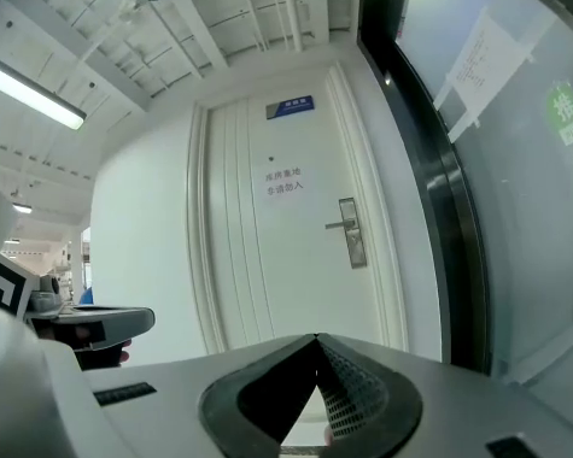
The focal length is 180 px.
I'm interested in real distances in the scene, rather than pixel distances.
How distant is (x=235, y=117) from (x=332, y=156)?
2.311 feet

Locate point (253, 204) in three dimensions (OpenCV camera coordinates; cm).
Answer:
(-17.1, -13.0, 96.1)

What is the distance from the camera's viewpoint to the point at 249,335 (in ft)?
2.815

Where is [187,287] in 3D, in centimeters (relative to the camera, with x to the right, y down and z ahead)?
(-55.0, 30.9, 93.0)

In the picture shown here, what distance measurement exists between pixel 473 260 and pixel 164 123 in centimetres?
210.9

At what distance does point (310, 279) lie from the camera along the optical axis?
821 mm

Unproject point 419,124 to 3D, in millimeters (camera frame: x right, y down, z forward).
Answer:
(625, -531, 691)

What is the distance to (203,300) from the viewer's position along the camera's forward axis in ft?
2.960

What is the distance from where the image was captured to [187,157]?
42.33 inches

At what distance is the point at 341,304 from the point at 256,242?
513mm

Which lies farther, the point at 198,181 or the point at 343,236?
the point at 198,181

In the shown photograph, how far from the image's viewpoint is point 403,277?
2.233ft

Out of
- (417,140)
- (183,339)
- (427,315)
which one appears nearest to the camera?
(427,315)

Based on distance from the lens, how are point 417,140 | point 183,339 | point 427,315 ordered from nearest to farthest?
point 427,315, point 417,140, point 183,339

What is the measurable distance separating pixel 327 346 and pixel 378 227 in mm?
759

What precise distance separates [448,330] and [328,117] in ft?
4.068

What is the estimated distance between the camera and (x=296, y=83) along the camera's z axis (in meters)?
1.030

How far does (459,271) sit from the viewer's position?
549mm

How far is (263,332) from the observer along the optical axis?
2.758ft

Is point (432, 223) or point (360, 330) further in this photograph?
point (360, 330)

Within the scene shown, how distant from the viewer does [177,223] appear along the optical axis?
1.014 metres

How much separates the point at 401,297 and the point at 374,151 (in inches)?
27.84
